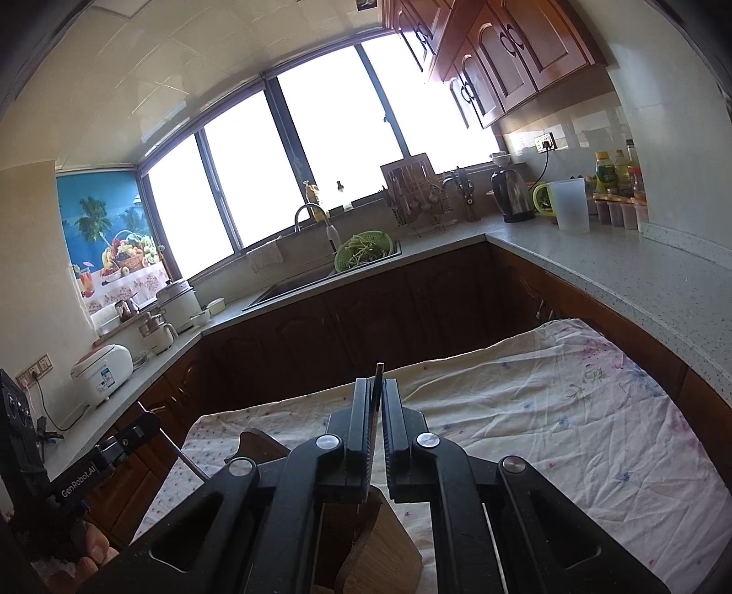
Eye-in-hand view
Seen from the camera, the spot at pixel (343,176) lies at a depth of 1.628 m.
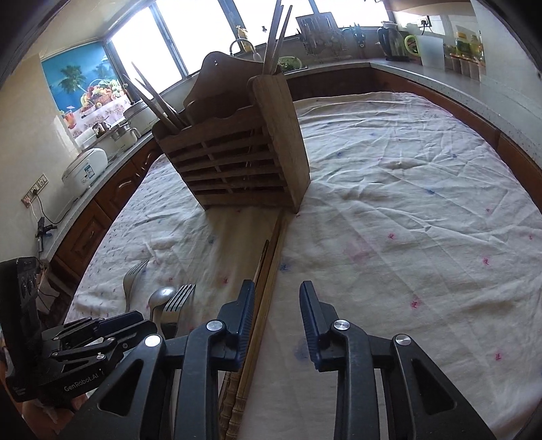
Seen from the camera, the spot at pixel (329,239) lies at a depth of 0.179 m.
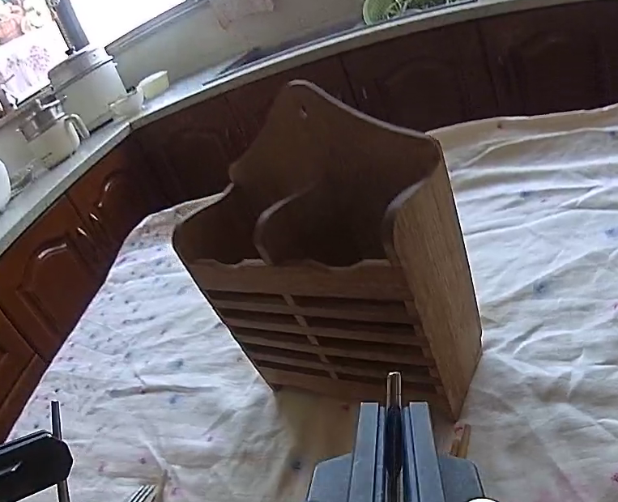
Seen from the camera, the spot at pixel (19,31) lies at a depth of 1.795 m.
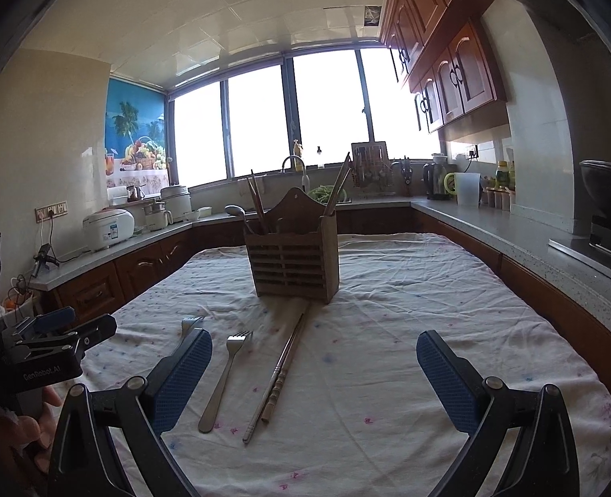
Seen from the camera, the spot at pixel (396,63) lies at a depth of 1.453 m.
